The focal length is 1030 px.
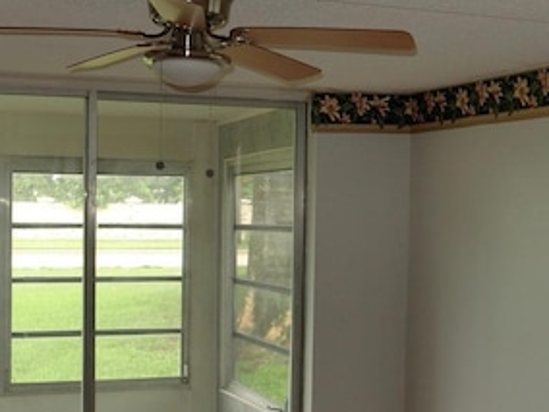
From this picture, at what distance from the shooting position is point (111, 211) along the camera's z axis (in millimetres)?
5093

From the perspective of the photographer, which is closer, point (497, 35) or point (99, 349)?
point (497, 35)

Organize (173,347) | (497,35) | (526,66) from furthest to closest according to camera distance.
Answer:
(173,347) > (526,66) > (497,35)

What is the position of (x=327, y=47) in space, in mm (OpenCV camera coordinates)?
(135, -403, 2650)

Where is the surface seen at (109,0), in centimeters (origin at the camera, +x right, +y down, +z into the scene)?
(-50, -61, 310)

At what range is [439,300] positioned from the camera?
17.2 ft

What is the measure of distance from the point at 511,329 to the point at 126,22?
2.34m

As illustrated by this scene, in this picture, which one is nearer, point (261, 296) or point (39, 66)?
point (39, 66)

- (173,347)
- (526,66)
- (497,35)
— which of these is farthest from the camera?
(173,347)

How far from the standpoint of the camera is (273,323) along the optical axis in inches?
214

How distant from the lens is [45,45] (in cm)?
389

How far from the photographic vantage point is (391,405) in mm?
5526

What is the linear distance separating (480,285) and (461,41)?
1.52 m

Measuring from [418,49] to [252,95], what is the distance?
58.6 inches

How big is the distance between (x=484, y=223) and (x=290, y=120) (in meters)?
1.19

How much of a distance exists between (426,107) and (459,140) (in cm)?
35

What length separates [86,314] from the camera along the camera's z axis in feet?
16.5

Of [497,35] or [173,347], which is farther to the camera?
[173,347]

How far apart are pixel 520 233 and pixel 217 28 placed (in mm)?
2314

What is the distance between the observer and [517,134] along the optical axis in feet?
15.3

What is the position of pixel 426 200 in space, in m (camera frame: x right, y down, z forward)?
(0.79, -0.03, 5.39)

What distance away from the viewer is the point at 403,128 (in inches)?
217

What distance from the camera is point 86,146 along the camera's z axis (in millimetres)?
5023
